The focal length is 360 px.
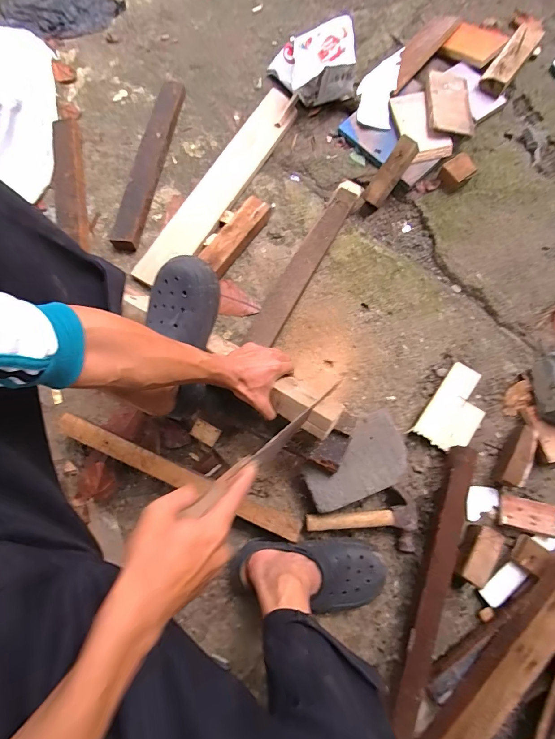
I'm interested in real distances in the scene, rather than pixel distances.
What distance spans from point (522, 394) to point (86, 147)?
1218mm

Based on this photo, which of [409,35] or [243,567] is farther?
[409,35]

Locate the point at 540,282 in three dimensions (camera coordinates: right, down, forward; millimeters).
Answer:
(607, -200, 827)

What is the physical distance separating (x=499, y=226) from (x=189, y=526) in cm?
96.5

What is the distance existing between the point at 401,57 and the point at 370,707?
4.511 ft

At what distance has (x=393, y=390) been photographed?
30.20 inches

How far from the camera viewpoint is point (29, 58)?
97.5 centimetres

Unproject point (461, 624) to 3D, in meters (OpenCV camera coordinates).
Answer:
(0.327, 0.455, 0.640)

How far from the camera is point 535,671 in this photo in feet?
1.775

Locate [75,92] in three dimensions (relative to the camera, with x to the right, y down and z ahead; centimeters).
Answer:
(-56.5, -77.8, 100.7)

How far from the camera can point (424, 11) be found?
105.5 centimetres

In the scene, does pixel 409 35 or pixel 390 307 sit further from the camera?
pixel 409 35

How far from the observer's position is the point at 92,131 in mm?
958

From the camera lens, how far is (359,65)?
1001mm

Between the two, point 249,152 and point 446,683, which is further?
point 249,152

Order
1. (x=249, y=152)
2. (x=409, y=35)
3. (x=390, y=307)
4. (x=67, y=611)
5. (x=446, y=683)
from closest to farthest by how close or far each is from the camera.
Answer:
(x=67, y=611) → (x=446, y=683) → (x=390, y=307) → (x=249, y=152) → (x=409, y=35)

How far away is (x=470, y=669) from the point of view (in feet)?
1.891

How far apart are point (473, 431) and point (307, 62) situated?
96.8 centimetres

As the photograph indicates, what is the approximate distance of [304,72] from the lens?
905mm

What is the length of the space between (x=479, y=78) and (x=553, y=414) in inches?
35.09

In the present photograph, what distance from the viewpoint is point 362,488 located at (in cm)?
64.1

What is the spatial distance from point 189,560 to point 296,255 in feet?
2.194

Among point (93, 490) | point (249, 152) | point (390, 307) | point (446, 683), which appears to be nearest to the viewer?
point (446, 683)
